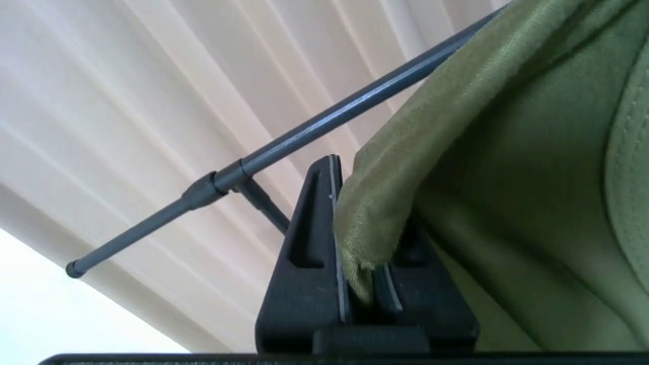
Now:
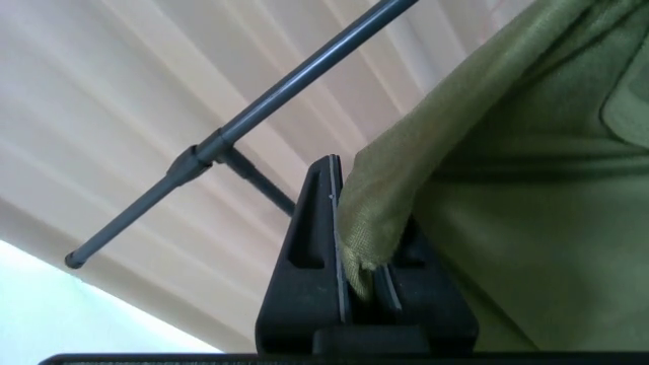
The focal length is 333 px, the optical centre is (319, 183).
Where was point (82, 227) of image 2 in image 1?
[82, 223]
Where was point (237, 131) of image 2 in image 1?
[259, 164]
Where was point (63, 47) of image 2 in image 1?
[91, 49]
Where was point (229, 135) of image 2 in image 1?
[250, 167]
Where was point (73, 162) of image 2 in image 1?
[83, 160]
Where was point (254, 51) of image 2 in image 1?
[276, 74]
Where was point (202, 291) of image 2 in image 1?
[192, 300]
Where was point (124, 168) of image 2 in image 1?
[132, 171]
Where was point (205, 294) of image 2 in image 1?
[195, 303]
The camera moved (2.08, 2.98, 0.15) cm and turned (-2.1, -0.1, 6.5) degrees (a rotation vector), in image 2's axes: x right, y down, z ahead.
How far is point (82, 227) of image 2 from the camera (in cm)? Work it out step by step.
In image 1: (82, 223)
Lens distortion: small
Corrected for the turn = (82, 223) rotated by (2.1, 0.1, -6.5) degrees = (89, 237)
Shift in y = 237 - 227 = 10 px
Pixels from centre = 237 - 183 = 54 px
Depth = (focal length × move down - pixels from centre × move ahead) / shift = (333 × 2.98 - 54 × 0.15) / 10 = (992.34 - 8.1) / 10 = 984.24 / 10 = 98.4 cm
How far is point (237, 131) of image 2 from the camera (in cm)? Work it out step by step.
In image 1: (259, 164)
Lens distortion: small
Corrected for the turn = (259, 164) rotated by (2.1, 0.1, -6.5) degrees = (257, 159)
Shift in y = 159 - 131 = 28 px
Pixels from centre = 159 - 183 = -24 px
Depth = (focal length × move down - pixels from centre × move ahead) / shift = (333 × 2.98 - (-24) × 0.15) / 28 = (992.34 - (-3.6)) / 28 = 995.94 / 28 = 35.6 cm
